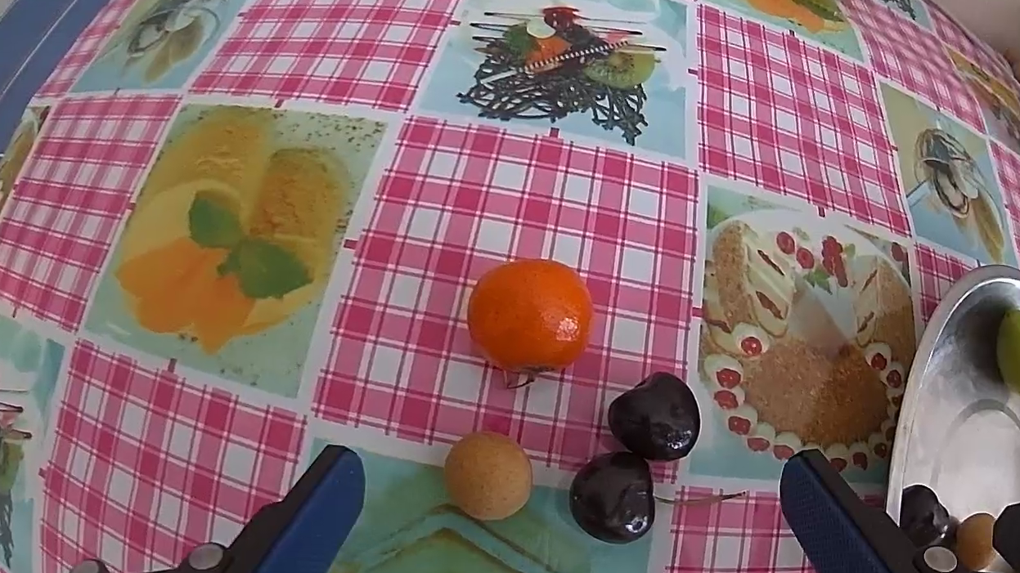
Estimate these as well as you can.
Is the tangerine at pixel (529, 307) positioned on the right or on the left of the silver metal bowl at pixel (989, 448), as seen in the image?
left

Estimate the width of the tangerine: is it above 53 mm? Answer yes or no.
no

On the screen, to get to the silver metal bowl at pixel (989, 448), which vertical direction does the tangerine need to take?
down

